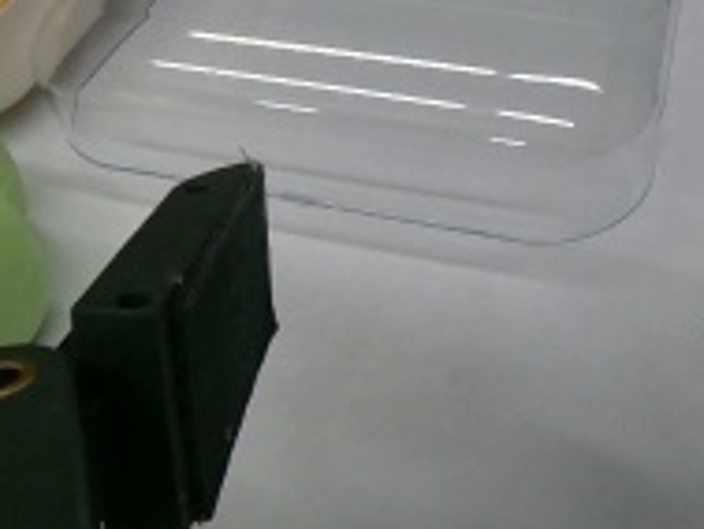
Out of the lid at <381, 57> and the spot at pixel <191, 486>, which is closer in? spot at pixel <191, 486>
Please estimate how far the spot at pixel <191, 486> lies from the lid at <381, 57>. Use metres. 0.130
The spot at pixel <649, 434> and the spot at pixel <113, 426>: which of them is farther from the lens? spot at pixel <649, 434>
Does the spot at pixel <281, 191> lie farther from the camera than the spot at pixel <13, 258>? Return a boolean. true
Does the camera see the spot at pixel <318, 42> at a greater distance than the spot at pixel <284, 486>? Return a boolean. true
What's the spatial distance between the spot at pixel <318, 42> and the spot at pixel <281, 191>, in metres? 0.046
